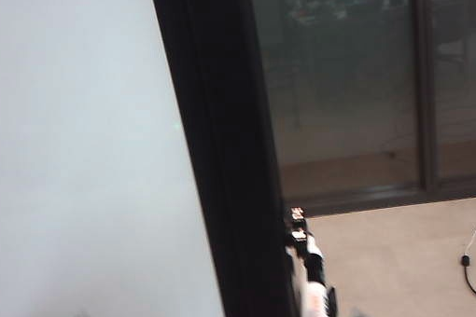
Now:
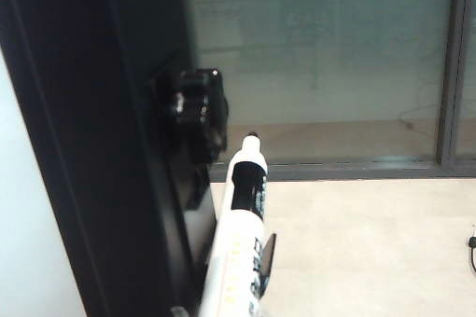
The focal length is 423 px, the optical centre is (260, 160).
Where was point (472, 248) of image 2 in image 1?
[465, 266]
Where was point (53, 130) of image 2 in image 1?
[239, 253]
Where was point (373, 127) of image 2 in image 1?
[359, 162]
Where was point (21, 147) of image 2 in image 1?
[206, 259]
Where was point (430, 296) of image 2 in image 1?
[434, 316]
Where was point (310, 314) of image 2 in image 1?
out of view
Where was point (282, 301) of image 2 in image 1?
out of view
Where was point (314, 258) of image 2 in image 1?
hidden
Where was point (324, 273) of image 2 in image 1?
hidden
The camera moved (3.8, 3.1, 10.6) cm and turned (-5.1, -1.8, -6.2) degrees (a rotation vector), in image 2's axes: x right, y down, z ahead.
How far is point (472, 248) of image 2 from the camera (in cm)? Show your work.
Same point in image 1: (465, 266)
Lens distortion: small
Corrected for the turn = (465, 266) rotated by (5.1, 1.8, 6.2) degrees = (467, 250)
Parallax in x = 467 − 472 = -5 px, too small to triangulate
Depth ≈ 137.2 cm
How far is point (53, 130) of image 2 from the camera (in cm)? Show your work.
Same point in image 1: (239, 253)
Lens distortion: small
Corrected for the turn = (239, 253) rotated by (5.1, 1.8, 6.2) degrees = (245, 212)
Parallax in x = 245 − 53 = 192 px
Pixels from centre = 245 − 260 = -15 px
Depth = (focal length × move right − pixels from centre × move ahead) / parallax = (423 × 3.8 − (-15) × 10.6) / 192 = (1607.4 − (-159)) / 192 = 1766.4 / 192 = 9.2 cm
